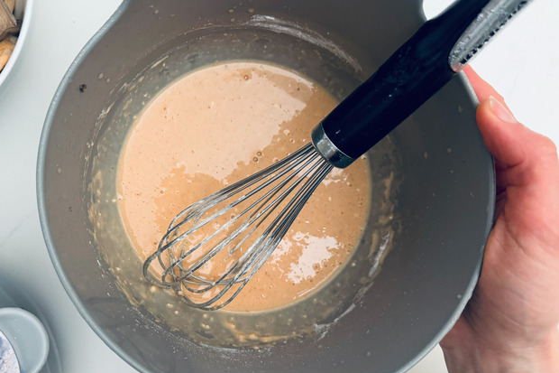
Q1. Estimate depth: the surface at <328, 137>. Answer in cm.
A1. ~30.7 centimeters

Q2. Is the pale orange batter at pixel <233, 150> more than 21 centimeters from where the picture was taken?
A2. yes

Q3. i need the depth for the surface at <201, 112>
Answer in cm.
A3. ~37.8 centimeters

